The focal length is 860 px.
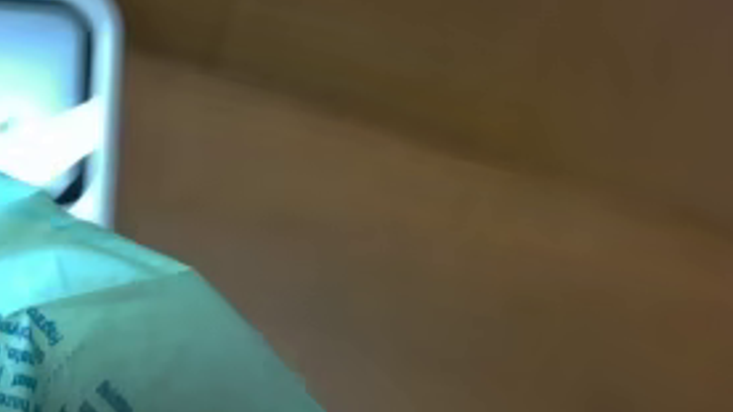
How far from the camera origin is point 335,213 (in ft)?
1.407

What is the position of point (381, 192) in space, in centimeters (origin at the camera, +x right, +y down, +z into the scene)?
(0.5, -0.6, 44.2)

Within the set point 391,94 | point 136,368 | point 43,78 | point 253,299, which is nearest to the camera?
point 136,368

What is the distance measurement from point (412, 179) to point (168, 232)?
128mm

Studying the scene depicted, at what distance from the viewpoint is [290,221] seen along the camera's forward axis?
0.420 m

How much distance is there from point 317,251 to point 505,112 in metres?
0.123

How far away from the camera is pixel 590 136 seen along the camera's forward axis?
473 millimetres

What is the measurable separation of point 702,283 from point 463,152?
0.135 m

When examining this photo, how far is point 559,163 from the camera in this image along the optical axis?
48.1 cm

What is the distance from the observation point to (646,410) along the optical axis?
43.5cm

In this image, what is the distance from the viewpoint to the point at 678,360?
0.453 meters

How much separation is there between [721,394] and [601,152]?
0.430 feet

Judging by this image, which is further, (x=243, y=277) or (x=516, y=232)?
(x=516, y=232)

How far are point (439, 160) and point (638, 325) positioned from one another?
0.410 feet

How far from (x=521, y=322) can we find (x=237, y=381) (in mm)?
365

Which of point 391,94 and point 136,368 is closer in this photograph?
point 136,368

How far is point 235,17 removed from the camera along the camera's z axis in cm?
43.3

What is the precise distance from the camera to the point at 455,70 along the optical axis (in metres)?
0.449

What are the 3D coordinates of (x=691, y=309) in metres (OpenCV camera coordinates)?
(0.156, 0.053, 0.468)

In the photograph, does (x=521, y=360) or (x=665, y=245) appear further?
(x=665, y=245)

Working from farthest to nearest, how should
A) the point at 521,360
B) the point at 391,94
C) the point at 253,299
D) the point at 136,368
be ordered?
the point at 391,94
the point at 521,360
the point at 253,299
the point at 136,368

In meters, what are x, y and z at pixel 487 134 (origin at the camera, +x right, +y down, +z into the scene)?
(0.058, -0.035, 0.471)

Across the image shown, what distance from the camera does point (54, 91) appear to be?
0.325 m
